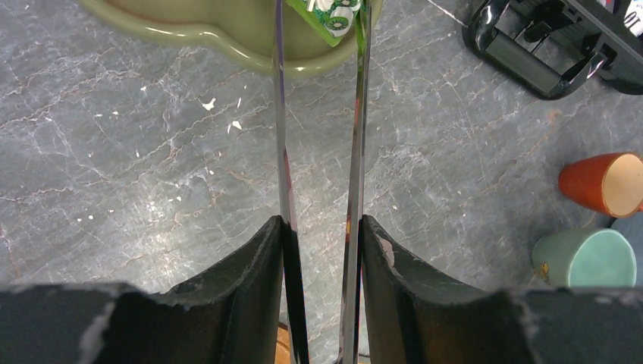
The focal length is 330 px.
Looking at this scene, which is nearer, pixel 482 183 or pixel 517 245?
pixel 482 183

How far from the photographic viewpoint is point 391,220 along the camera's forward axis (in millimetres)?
307

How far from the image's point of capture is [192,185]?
0.253 metres

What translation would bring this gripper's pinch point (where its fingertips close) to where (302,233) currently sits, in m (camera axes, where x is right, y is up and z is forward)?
(-0.018, -0.025, 0.134)

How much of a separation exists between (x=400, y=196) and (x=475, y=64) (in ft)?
0.488

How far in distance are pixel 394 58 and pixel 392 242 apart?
22.8 centimetres

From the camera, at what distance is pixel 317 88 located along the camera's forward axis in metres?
0.275

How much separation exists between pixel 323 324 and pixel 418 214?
0.134 metres

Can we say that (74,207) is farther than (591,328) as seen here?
Yes

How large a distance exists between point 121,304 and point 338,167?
25.6 cm

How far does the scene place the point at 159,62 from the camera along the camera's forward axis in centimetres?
23.9

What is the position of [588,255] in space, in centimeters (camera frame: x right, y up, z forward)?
(26.4, -7.3, 32.8)

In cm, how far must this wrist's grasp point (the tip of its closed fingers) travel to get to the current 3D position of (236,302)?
8.7

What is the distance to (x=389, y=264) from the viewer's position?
0.296ft

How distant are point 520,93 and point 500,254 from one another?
0.170 metres

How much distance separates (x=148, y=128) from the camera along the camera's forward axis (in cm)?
24.1

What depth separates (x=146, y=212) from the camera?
0.246 metres

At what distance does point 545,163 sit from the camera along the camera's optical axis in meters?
0.356

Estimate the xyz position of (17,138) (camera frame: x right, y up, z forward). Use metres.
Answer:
(-0.208, 0.030, 0.218)

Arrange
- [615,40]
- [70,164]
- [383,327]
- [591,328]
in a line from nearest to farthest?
[591,328] < [383,327] < [70,164] < [615,40]

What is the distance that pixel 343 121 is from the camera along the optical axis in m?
0.284

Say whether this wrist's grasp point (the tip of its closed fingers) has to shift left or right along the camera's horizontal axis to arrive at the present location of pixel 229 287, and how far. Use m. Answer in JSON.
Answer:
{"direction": "left", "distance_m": 0.020}

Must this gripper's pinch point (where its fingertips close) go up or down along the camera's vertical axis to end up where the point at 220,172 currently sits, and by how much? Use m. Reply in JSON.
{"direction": "up", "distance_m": 0.027}

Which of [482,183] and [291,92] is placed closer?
[291,92]

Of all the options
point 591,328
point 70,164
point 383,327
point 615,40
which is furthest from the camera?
point 615,40

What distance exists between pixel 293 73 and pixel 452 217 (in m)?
0.205

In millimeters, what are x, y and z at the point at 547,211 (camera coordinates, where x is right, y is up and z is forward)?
(247, -32, 364)
